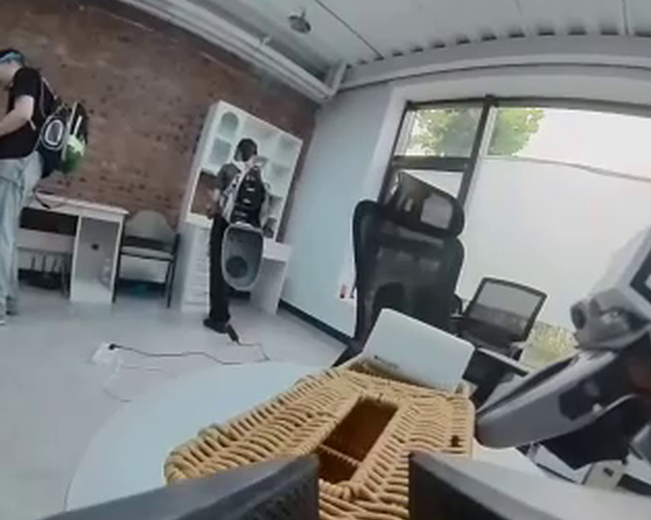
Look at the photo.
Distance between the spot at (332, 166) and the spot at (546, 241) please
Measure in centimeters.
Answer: 222.4cm.
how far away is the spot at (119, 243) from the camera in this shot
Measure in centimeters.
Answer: 228.4cm.
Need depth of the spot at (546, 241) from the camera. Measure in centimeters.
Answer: 201.7cm.
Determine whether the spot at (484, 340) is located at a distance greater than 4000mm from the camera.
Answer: No.
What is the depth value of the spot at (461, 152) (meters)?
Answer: 2.653m.
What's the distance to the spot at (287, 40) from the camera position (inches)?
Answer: 120.0in.
